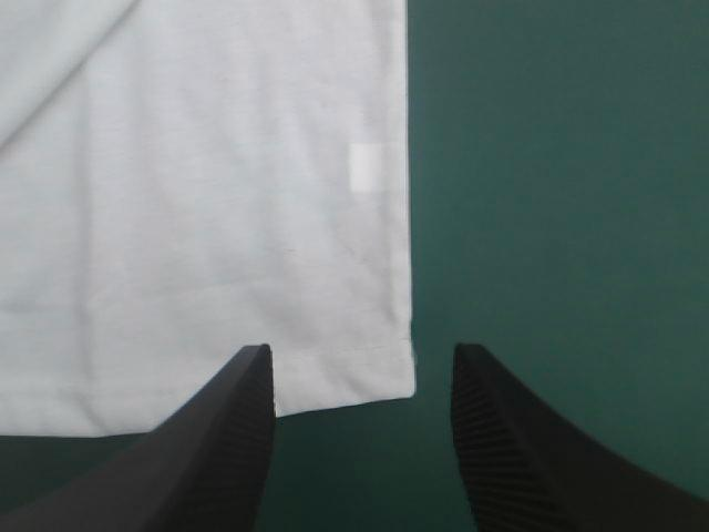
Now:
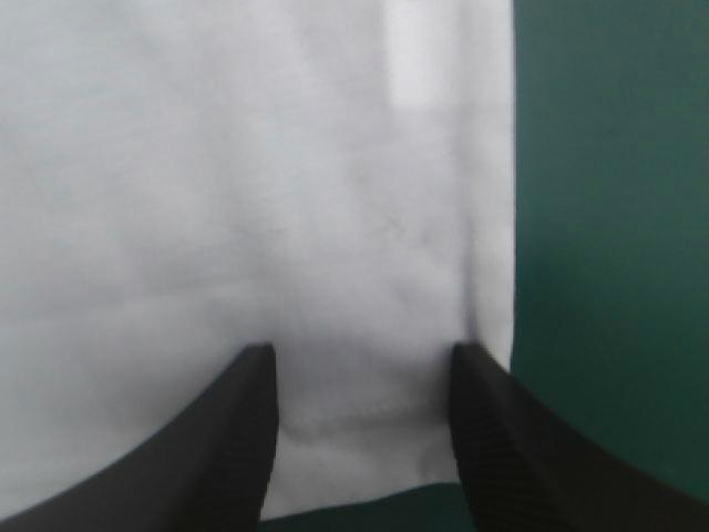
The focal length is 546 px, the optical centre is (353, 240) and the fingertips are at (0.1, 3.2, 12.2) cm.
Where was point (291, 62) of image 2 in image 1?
[305, 170]
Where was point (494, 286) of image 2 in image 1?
[400, 282]
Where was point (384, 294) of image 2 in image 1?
[343, 286]
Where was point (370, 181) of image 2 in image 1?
[338, 227]
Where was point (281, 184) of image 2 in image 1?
[294, 226]
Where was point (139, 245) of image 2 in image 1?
[215, 256]
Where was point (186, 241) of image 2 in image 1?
[240, 254]
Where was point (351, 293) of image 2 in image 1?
[326, 285]
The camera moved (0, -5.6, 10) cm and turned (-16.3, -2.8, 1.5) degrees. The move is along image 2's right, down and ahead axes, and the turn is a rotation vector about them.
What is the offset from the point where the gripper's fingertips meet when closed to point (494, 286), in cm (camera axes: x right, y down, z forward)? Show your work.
Same point in image 1: (400, 282)
Lens distortion: small
Corrected for the turn = (400, 282) rotated by (16.3, 2.8, -1.5) degrees = (427, 123)
Disparity in y = 123 - 286 = -163 px
Pixels from centre = 123 - 240 = -117 px
Depth = (focal length · move down - pixels from centre · move ahead) / disparity = (546 · (-5.6) - (-117) · 10) / (-163) = (-3057.6 - (-1170)) / (-163) = -1887.6 / (-163) = 11.6 cm
Right of the camera = (x - centre x) · depth / focal length = (494 - 353) · 11.6 / 546 = 3.0 cm
Down from the camera = (y - centre y) · depth / focal length = (286 - 240) · 11.6 / 546 = 1.0 cm
Offset = (right, down, depth) - fingertips = (3.0, 1.0, 11.6) - (0.1, 3.2, 12.2) = (2.9, -2.2, -0.6) cm
Between the fingers? no
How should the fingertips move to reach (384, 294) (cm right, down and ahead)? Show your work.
Same point in image 1: (343, 286)
Lens distortion: small
Corrected for the turn = (343, 286) rotated by (16.3, 2.8, -1.5) degrees = (369, 129)
Disparity in y = 129 - 294 = -165 px
Pixels from centre = 129 - 240 = -111 px
Depth = (focal length · move down - pixels from centre · move ahead) / disparity = (546 · (-5.6) - (-111) · 10) / (-165) = (-3057.6 - (-1110)) / (-165) = -1947.6 / (-165) = 11.8 cm
Right of the camera = (x - centre x) · depth / focal length = (384 - 353) · 11.8 / 546 = 0.7 cm
Down from the camera = (y - centre y) · depth / focal length = (294 - 240) · 11.8 / 546 = 1.2 cm
Offset = (right, down, depth) - fingertips = (0.7, 1.2, 11.8) - (0.1, 3.2, 12.2) = (0.6, -2.0, -0.4) cm
Between the fingers? no
